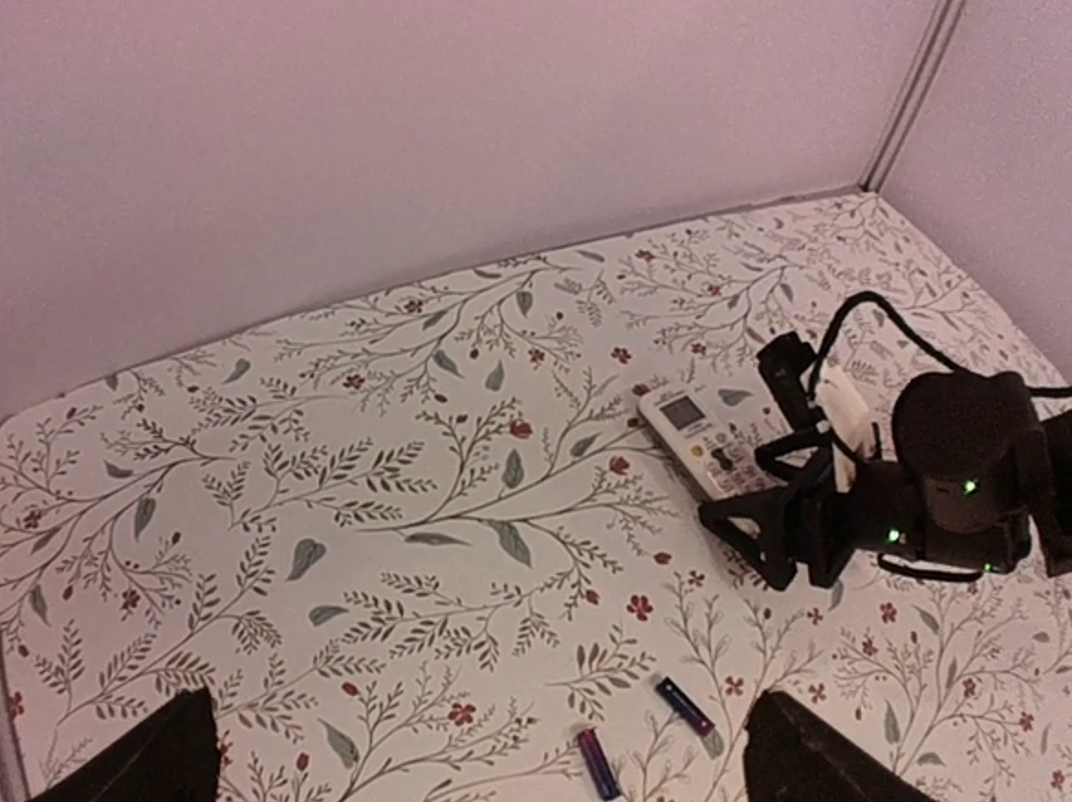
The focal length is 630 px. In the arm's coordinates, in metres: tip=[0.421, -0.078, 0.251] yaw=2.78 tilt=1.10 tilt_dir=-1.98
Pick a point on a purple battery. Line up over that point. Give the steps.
Purple battery: pixel (592, 755)
Going straight down, the gripper lands at: (438, 797)
Offset right in the picture ≈ 0.083 m
Offset up in the picture ≈ 0.023 m
Picture right, in the arm's axes = (cos(yaw), sin(yaw)) = (cos(2.78), sin(2.78)) = (-0.935, 0.354)
Picture up, in the arm's axes = (-sin(yaw), cos(yaw)) = (-0.354, -0.935)
Move = offset right × picture right + offset up × picture up = 0.083 × (-0.935, 0.354) + 0.023 × (-0.354, -0.935) = (-0.086, 0.008) m
New position = tip + move = (0.421, -0.078) + (-0.086, 0.008) = (0.335, -0.070) m
Length of the move = √((-0.086)² + 0.008²) = 0.086 m
Lined up before the move (within 0.02 m)? 0.086 ≥ 0.02, so no
